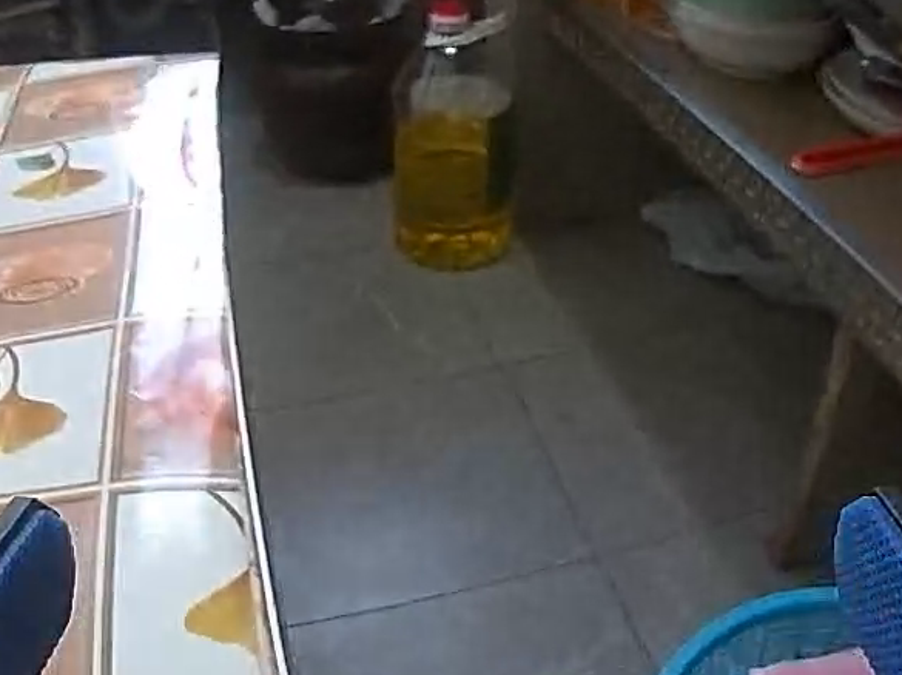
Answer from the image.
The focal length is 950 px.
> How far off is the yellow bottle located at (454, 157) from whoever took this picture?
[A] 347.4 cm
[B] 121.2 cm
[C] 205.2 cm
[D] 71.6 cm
[B]
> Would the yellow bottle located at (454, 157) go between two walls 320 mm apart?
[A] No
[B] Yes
[B]
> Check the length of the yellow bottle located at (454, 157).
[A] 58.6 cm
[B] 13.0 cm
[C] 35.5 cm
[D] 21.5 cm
[C]
